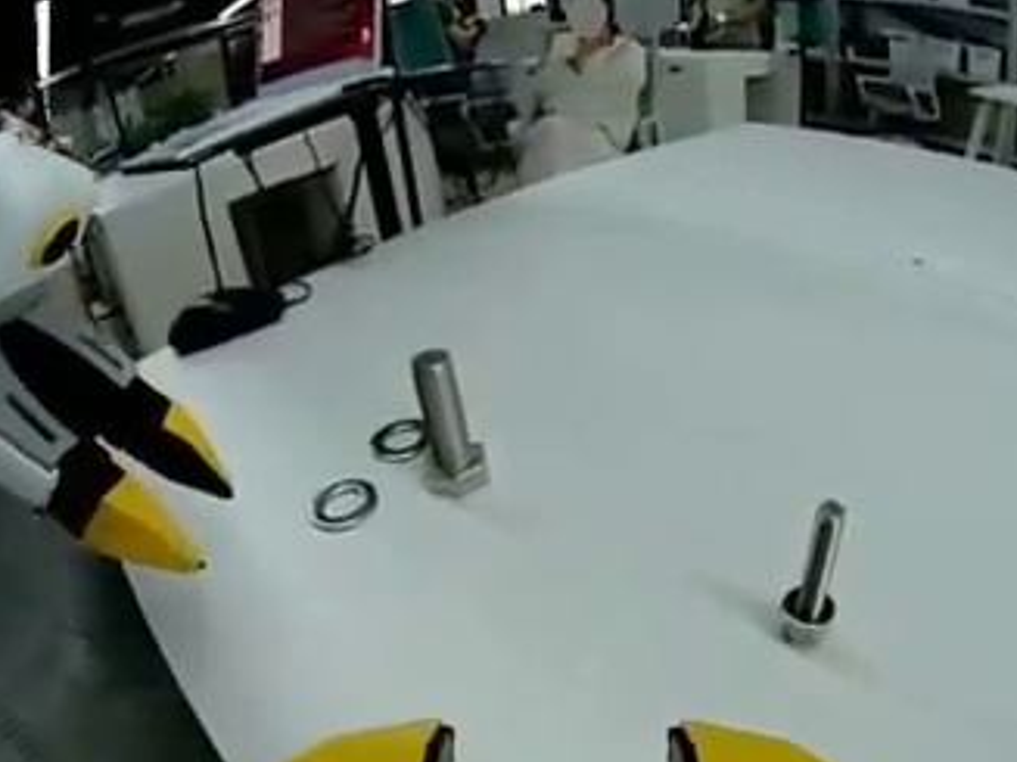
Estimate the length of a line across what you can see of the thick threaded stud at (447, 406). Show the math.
Physical size ≈ 6.9 cm
Edge pixels: (439, 351), (460, 493)
Apparent size = √((460 - 439)² + (493 - 351)²) = 144 px
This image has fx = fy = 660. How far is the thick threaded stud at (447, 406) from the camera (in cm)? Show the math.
Distance = focal length × physical size / apparent size = 660 × 6.9 / 144 = 31.6 cm
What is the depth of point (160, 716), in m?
0.224
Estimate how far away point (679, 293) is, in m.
0.474
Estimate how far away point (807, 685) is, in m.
0.202
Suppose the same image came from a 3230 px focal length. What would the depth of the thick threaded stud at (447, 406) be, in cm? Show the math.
Distance = focal length × physical size / apparent size = 3230 × 6.9 / 144 = 154.8 cm
